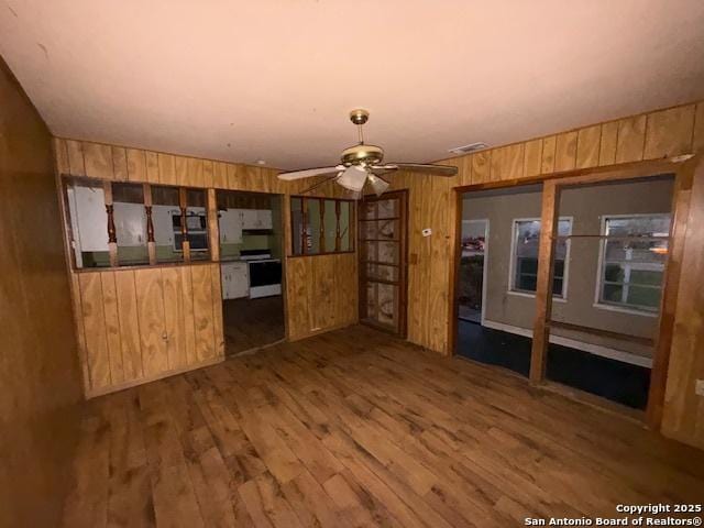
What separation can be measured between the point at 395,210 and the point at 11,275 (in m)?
3.60

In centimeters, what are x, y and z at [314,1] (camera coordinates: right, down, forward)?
(-13, -93, 104)

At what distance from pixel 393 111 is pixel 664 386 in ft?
9.12

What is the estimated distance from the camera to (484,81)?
162cm

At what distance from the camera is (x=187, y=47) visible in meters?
1.29

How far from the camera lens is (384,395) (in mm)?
2684

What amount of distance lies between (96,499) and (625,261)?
5.69m

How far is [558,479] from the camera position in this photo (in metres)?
1.76

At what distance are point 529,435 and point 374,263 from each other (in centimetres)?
283

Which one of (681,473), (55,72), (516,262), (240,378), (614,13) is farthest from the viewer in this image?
(516,262)

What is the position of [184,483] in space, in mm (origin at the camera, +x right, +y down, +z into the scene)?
(-1003, 1312, 1752)

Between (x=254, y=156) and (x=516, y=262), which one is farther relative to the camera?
(x=516, y=262)

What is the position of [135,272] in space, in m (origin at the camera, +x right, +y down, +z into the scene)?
(-2.09, 0.08, 2.84)

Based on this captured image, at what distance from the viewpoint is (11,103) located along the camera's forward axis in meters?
1.44

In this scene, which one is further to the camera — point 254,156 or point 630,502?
point 254,156

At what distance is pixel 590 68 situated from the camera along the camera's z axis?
149cm

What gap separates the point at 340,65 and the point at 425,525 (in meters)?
2.35

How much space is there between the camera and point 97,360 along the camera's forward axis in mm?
2703

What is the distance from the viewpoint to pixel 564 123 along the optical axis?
7.38ft

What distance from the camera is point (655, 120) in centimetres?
204

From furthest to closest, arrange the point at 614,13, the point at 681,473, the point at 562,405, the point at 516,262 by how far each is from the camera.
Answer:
the point at 516,262
the point at 562,405
the point at 681,473
the point at 614,13

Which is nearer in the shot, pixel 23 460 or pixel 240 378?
pixel 23 460

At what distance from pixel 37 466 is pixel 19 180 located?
54.1 inches
